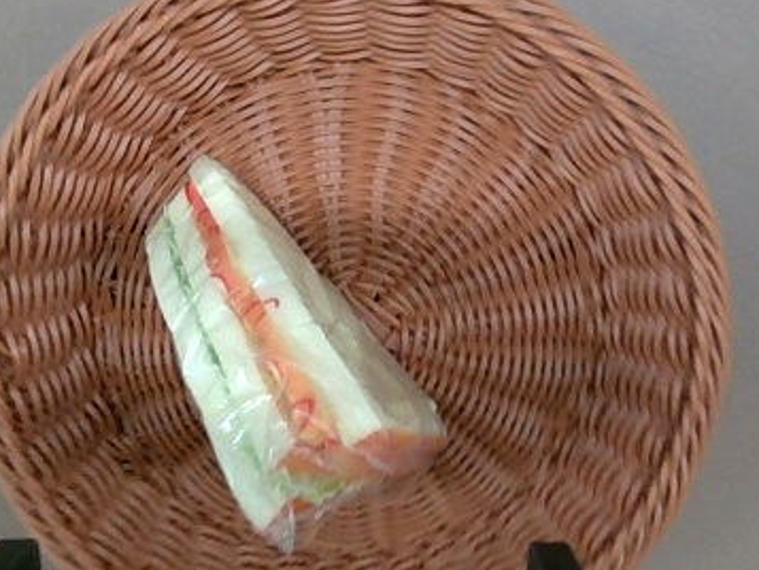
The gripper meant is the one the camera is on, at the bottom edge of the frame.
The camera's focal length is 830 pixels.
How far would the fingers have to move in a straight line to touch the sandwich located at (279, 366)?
0.102 m.
